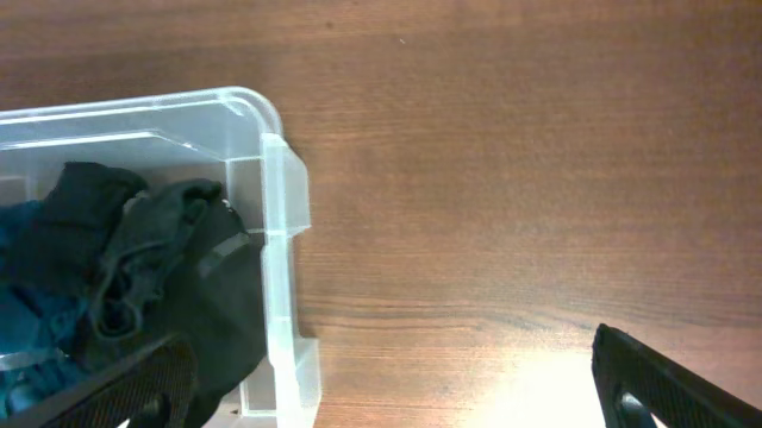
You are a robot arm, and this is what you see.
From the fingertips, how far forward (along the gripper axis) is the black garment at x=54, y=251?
That'd be 181 millimetres.
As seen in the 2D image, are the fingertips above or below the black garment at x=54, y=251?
The fingertips appear below the black garment at x=54, y=251 in the 2D image.
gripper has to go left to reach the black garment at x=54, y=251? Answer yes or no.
Yes
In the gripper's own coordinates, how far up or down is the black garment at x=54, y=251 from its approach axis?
The gripper should go 78 millimetres down.
